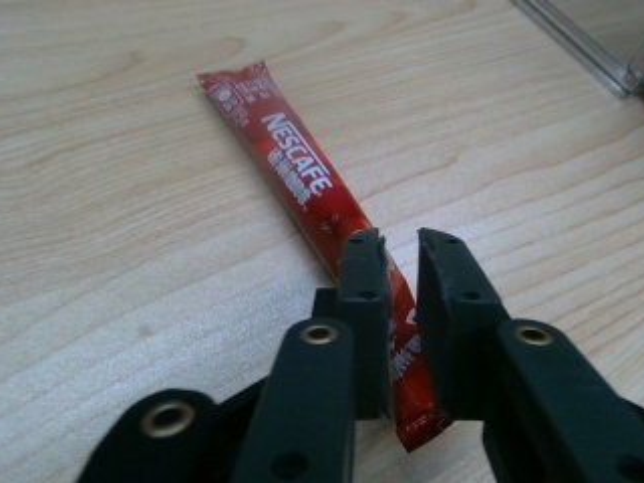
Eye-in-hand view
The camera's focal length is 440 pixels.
Camera-to-point at column 232, row 115 range, in cm? Reply in plain English.
I'd estimate 15.2 centimetres.
What's the distance between the red Nescafe stick at column 296, row 176 and the point at column 343, row 226, in cm? Reply in plain English.
Close to 2.2 centimetres.
Find the real distance, not the image one, between the point at column 359, row 453 and the point at column 232, row 115. Measure in cm. Reply in plain English.
It's about 11.3 centimetres.
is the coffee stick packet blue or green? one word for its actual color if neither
Red
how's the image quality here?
a bit soft and grainy
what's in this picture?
A dark two-fingered gripper is positioned over a Nescafe stick packet lying on a light wood-grain surface.
Let me know the depth of the red Nescafe stick at column 296, row 176. Measure in cm. Reply in plain English.
It's roughly 12.5 centimetres from the lens.
